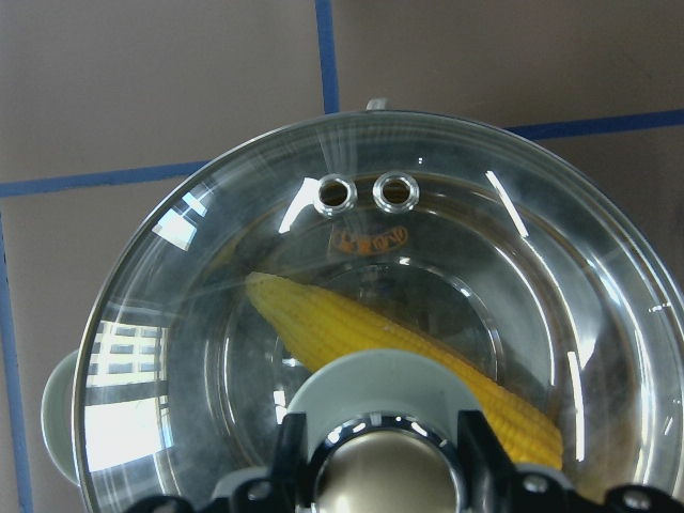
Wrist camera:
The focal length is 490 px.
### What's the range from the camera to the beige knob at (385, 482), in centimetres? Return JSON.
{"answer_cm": 13.0}

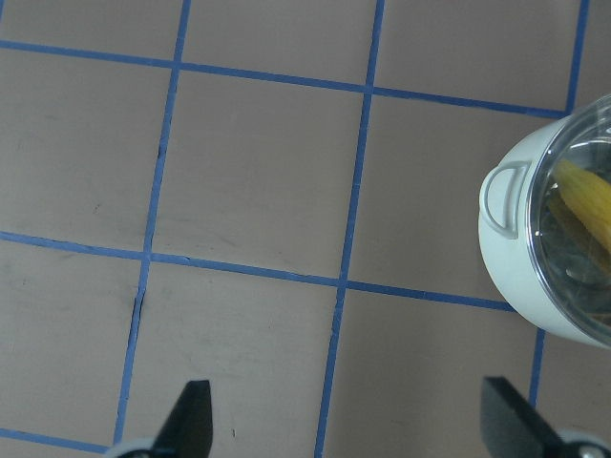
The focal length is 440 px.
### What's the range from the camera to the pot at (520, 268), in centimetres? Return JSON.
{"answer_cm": 41.7}

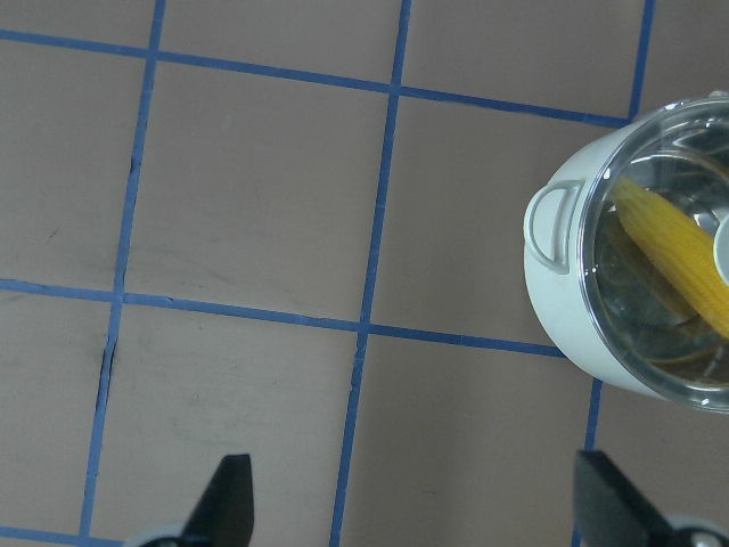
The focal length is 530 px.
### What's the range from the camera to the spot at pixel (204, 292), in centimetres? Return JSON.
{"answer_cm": 51.3}

